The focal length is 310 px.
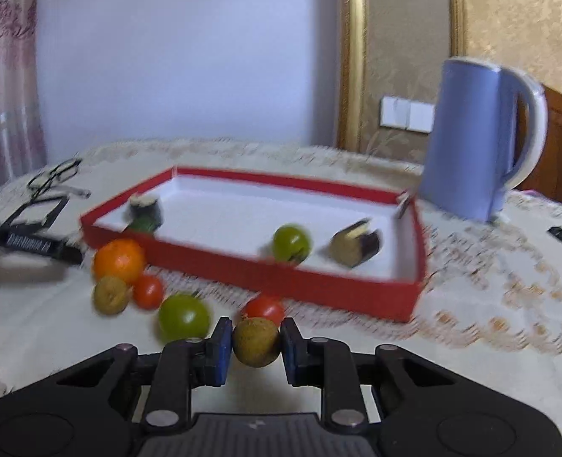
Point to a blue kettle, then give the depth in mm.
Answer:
(478, 137), 357 mm

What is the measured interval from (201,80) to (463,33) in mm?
878

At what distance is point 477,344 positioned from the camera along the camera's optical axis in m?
0.186

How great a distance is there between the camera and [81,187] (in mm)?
456

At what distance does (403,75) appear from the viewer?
820 mm

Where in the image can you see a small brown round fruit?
[255,340]

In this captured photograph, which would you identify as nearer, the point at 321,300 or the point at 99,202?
the point at 321,300

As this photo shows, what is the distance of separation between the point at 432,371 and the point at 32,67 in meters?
1.538

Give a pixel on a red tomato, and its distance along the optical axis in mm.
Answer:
(264, 308), 190 mm

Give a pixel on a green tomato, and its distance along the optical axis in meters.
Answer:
(183, 316), 0.171 meters

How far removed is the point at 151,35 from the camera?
0.894 metres

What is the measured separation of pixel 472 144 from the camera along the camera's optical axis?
365 millimetres

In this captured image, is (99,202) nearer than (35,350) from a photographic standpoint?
No

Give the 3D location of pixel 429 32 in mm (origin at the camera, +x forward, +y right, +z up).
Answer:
(753, 463, 601)

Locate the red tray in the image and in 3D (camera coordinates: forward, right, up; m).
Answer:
(301, 278), at (0.213, 0.014, -0.034)

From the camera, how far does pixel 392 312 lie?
0.206 metres

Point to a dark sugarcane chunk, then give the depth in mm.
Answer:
(356, 243), 255 mm

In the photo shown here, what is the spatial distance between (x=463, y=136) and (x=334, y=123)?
0.628m

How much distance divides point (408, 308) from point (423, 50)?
90.3cm

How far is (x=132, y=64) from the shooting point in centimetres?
93.7

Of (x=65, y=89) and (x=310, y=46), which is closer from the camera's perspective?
(x=310, y=46)

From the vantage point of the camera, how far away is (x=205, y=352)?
93 mm

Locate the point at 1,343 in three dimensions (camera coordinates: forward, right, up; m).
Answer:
(0.150, -0.202, -0.081)
